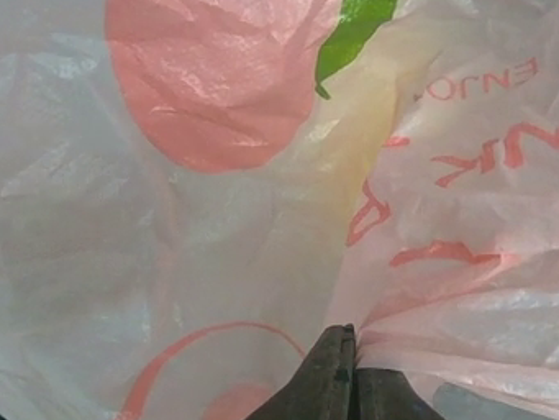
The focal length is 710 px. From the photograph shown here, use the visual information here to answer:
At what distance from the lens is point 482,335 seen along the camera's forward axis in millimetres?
121

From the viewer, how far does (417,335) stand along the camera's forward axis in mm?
121

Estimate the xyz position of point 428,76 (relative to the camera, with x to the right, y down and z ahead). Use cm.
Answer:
(4.7, -4.1, 22.0)

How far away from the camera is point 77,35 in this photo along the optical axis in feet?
0.700

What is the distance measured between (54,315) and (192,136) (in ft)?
0.214

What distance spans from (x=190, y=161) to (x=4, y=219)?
0.178ft

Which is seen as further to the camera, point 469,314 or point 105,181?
point 105,181

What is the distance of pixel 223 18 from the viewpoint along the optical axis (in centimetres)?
21.8

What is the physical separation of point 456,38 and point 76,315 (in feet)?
0.460

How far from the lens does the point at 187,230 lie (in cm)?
21.6

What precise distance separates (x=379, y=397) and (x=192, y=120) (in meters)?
0.138

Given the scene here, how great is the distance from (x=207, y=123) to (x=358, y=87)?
48 millimetres

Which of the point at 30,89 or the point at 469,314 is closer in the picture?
the point at 469,314

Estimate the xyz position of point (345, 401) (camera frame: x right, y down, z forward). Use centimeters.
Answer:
(1.0, 2.8, 10.2)

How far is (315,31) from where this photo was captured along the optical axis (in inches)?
8.82

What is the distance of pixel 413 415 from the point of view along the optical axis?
9.2cm

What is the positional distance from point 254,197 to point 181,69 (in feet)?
0.142

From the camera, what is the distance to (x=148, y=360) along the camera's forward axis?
200 mm

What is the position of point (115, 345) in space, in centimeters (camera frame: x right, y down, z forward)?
(-4.5, 3.8, 20.3)

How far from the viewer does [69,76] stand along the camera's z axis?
0.695 ft
